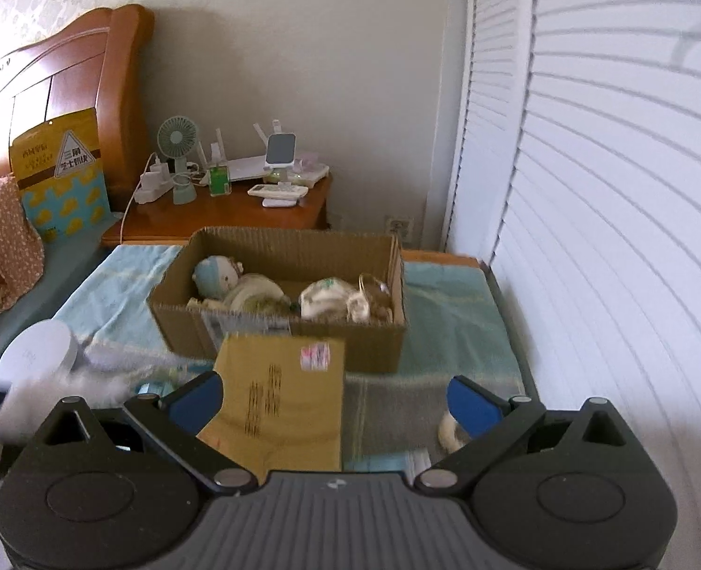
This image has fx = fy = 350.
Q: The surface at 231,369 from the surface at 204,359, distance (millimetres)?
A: Just about 98 millimetres.
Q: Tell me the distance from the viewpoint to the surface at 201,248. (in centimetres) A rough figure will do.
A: 38 centimetres from the camera.
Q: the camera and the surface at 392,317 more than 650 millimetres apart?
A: no
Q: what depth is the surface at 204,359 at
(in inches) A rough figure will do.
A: The surface at 204,359 sits about 12 inches away.
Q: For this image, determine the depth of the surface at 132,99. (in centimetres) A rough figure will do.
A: Looks like 70 centimetres.
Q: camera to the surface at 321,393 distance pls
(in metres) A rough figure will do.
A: Looks like 0.22 metres.
